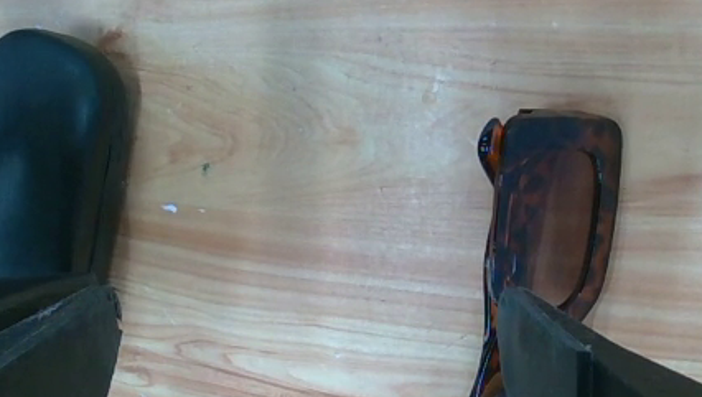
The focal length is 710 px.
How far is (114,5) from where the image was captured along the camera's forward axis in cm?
28.1

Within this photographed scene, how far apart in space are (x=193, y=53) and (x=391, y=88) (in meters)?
0.08

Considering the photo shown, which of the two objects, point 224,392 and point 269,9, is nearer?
point 269,9

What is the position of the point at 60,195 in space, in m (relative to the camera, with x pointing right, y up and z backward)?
(-0.112, 0.001, -0.270)

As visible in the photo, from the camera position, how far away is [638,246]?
8.78 inches

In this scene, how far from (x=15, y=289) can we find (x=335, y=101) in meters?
0.12

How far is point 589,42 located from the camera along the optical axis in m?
0.22

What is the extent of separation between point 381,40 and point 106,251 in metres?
0.15

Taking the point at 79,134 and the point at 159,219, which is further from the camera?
the point at 159,219

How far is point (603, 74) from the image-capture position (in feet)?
0.71

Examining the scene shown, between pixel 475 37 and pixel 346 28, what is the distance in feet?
0.15

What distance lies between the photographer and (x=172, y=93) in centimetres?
27.9

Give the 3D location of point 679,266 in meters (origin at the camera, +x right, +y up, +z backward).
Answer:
(0.101, -0.021, -0.219)

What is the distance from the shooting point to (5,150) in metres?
0.27

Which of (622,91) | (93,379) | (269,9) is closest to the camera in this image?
(93,379)

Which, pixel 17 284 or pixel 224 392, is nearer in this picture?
pixel 17 284

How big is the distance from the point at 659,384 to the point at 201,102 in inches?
8.50

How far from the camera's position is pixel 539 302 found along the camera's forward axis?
13.1 cm

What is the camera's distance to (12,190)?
27.3 centimetres

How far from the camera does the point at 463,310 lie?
0.25 m

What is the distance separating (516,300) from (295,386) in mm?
168

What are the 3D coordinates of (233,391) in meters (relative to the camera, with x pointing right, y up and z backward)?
(-0.050, -0.082, -0.298)

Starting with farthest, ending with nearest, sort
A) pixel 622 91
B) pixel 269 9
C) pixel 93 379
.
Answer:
pixel 269 9, pixel 622 91, pixel 93 379
